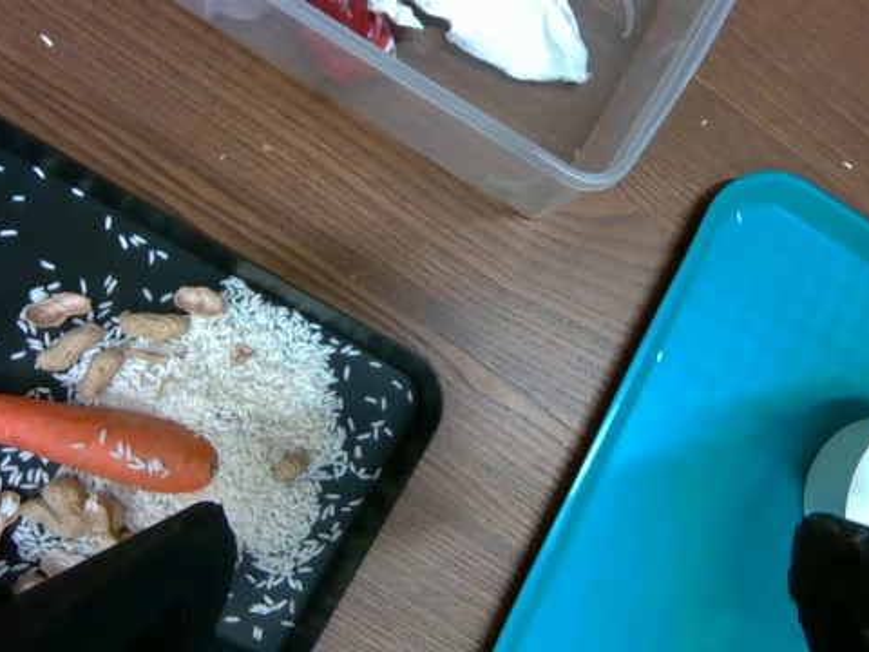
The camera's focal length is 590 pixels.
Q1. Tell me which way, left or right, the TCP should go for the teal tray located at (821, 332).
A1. It's right for the teal tray located at (821, 332).

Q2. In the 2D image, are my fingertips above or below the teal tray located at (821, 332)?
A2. The fingertips appear below the teal tray located at (821, 332) in the 2D image.

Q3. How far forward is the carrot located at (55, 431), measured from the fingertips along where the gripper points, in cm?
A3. Around 13.4 cm to go.

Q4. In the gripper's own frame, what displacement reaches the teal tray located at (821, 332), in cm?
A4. Move 18.4 cm to the right, 8.5 cm down and 24.4 cm forward.

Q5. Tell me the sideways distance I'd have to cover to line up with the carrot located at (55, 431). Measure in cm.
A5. 19.8 cm to the left or so.

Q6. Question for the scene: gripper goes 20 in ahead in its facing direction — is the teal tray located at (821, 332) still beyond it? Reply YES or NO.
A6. NO

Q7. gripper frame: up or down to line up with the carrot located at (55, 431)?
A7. To aim directly at the carrot located at (55, 431), the end effector must shift, in its own frame, down.

